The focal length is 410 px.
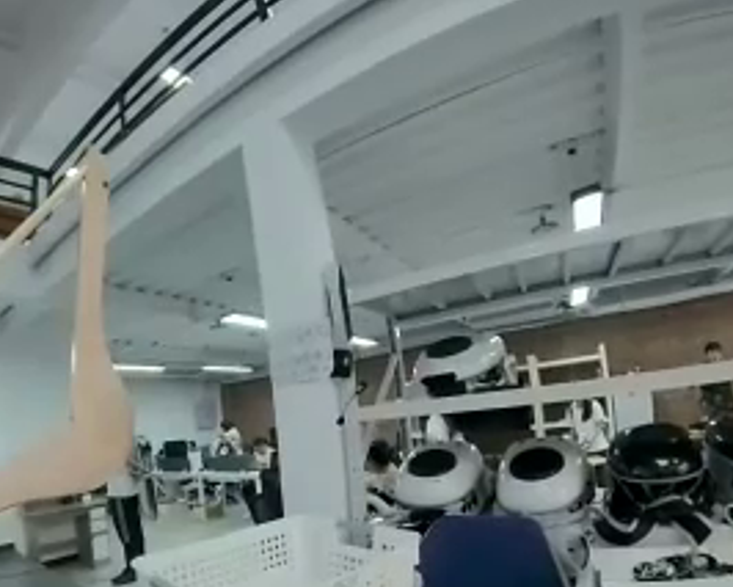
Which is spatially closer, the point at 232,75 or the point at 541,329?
the point at 232,75

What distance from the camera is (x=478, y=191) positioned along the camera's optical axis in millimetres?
3300

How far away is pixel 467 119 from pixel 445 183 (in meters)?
0.678

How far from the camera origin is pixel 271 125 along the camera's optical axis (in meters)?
1.768

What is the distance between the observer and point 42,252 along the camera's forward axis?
8.390 ft

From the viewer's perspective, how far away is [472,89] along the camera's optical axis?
220.7 cm

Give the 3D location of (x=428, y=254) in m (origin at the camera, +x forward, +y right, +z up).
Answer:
(4.398, 0.614, 0.382)

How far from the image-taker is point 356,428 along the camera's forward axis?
1.471 m

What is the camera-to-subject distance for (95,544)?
3224 millimetres

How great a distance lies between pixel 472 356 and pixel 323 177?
5.389 ft

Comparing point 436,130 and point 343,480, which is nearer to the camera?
point 343,480

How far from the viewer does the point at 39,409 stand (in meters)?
3.319

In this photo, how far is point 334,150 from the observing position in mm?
2469

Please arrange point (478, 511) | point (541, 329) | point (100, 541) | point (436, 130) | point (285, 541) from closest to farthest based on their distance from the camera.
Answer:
point (285, 541) < point (478, 511) < point (436, 130) < point (100, 541) < point (541, 329)

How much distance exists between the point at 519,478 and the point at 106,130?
3.406 m

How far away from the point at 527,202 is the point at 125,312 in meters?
3.821

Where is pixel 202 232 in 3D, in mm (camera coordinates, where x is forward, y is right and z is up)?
(2968, -1171, 489)

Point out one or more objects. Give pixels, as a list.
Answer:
- hanger (95, 367)
